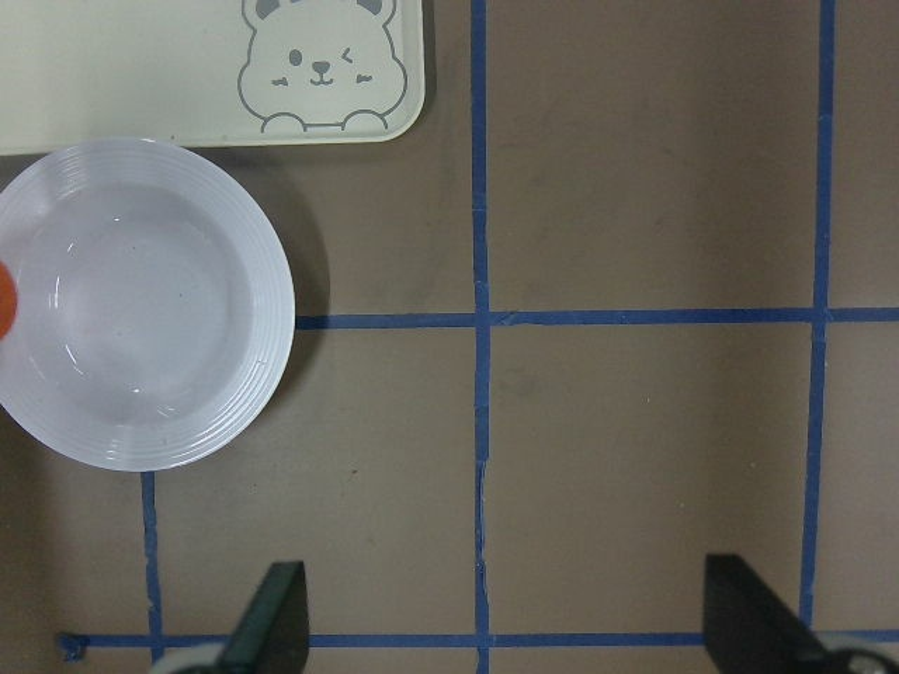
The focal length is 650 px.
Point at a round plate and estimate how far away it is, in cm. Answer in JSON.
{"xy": [145, 347], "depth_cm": 46.6}
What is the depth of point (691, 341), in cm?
46.5
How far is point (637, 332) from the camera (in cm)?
46.5
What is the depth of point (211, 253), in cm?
45.4
